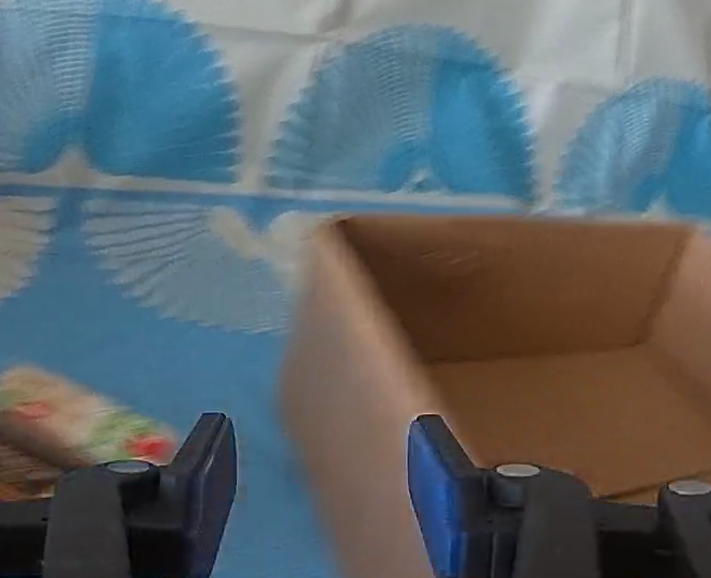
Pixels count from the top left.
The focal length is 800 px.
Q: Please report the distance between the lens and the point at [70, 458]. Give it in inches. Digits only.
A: 14.8
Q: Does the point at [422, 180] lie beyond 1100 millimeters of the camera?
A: Nope.
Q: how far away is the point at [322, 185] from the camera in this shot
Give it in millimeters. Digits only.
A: 675
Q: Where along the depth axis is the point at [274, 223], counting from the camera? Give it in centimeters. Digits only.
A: 65.1
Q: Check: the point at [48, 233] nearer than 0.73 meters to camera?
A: Yep.
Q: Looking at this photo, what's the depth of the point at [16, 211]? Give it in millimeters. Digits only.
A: 565
